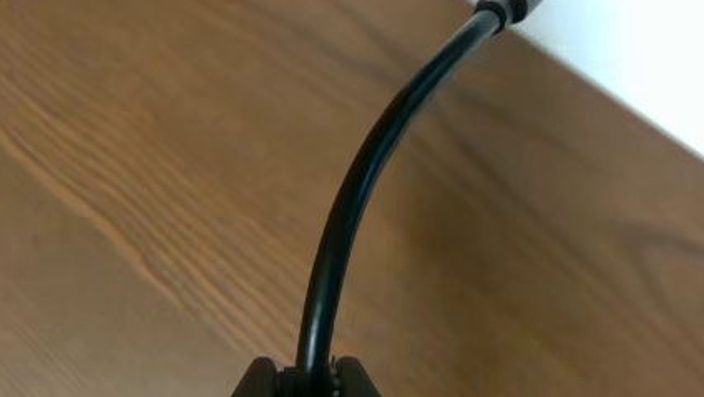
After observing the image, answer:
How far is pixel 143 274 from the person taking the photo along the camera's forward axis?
37.4 cm

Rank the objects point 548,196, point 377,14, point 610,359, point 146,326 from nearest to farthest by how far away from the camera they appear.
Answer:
point 146,326 < point 610,359 < point 548,196 < point 377,14

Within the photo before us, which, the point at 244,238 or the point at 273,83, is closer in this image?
the point at 244,238

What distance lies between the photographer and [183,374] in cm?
35.7

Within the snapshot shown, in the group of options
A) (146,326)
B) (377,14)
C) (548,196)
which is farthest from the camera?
(377,14)

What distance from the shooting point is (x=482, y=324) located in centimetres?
39.3

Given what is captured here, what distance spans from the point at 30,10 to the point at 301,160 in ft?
0.87

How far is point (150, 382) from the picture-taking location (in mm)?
353

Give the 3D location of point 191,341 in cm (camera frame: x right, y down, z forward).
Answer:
(-11.1, 9.8, 36.4)

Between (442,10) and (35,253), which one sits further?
(442,10)

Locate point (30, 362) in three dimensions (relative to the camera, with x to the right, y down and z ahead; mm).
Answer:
(-218, 111, 347)

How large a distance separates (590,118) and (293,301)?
0.28 m

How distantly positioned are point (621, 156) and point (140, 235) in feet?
1.25

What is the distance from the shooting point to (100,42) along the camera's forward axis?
1.406 ft

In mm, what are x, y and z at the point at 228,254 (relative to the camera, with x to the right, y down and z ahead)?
(-90, 41, 386)

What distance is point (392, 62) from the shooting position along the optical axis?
45.3 cm

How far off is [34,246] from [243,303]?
0.517 feet

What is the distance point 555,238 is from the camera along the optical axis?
0.42 m

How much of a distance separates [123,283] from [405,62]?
28.2 centimetres

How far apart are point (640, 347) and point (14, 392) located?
435mm

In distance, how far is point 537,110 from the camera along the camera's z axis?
0.45 meters

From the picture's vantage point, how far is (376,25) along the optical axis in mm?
463
